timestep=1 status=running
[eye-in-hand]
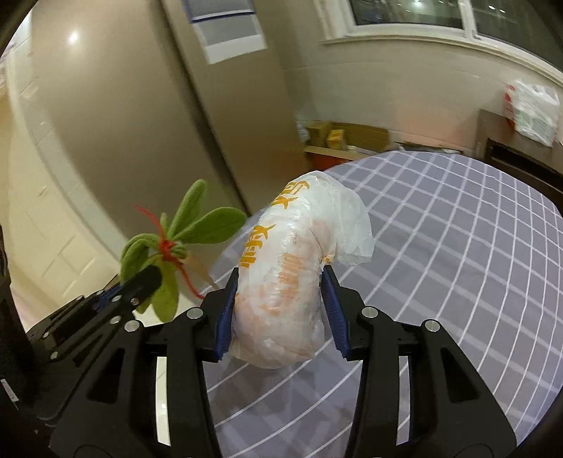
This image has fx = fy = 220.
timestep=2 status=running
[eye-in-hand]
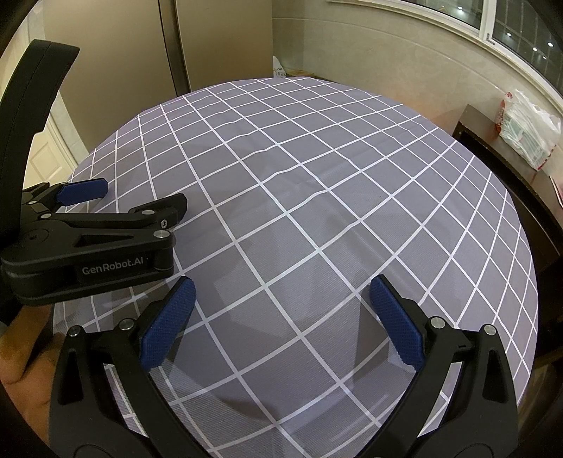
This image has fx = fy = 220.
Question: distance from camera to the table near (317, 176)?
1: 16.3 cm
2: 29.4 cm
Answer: 1

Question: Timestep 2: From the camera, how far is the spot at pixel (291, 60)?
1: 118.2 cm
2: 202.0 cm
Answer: 1

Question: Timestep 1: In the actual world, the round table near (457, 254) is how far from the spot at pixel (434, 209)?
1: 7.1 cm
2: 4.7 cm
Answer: 1

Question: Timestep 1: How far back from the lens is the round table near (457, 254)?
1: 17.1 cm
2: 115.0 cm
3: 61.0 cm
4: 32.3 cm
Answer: 1

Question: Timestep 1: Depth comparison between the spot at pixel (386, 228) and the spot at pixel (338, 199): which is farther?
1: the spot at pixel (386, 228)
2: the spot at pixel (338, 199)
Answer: 1

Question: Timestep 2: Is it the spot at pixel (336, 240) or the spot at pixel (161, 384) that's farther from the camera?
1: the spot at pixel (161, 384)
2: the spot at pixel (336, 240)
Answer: 2

